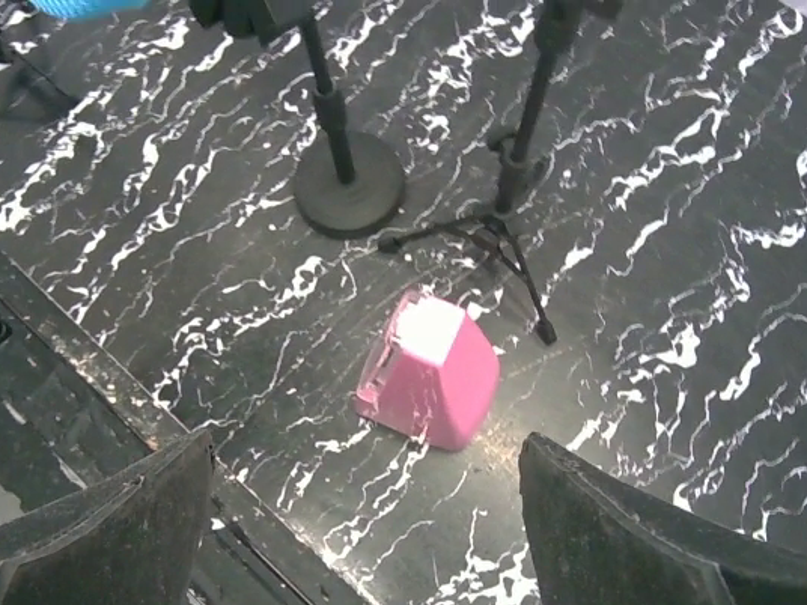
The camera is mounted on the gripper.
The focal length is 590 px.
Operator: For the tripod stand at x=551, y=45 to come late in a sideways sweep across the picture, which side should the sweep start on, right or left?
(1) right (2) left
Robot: (2)
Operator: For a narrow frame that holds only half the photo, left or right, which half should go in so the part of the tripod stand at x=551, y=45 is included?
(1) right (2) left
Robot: (1)
